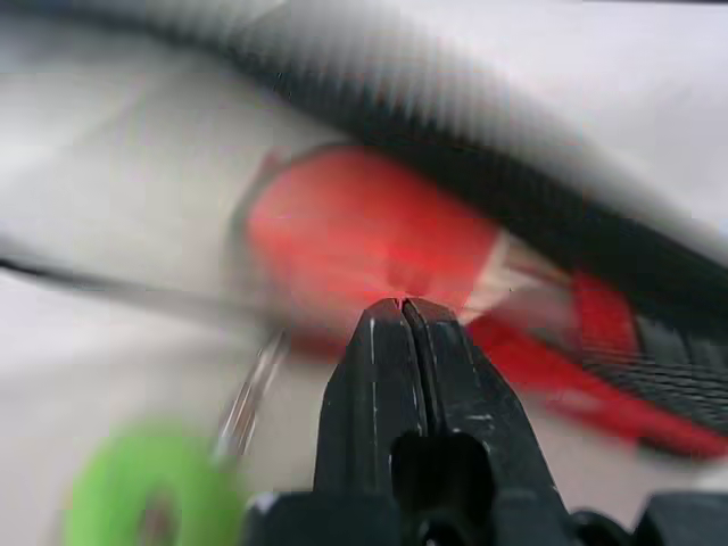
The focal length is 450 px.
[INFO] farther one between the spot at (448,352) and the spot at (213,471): The spot at (213,471).
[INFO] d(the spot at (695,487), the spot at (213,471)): 16cm.
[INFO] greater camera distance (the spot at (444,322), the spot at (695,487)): The spot at (695,487).
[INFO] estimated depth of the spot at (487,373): 7cm.
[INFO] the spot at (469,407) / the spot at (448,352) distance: 1cm.
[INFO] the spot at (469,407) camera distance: 6cm.
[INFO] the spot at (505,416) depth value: 6cm.
